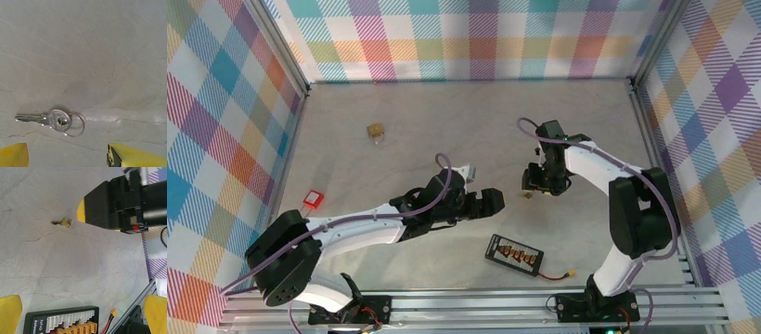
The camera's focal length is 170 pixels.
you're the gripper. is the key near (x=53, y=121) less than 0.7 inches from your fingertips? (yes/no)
no

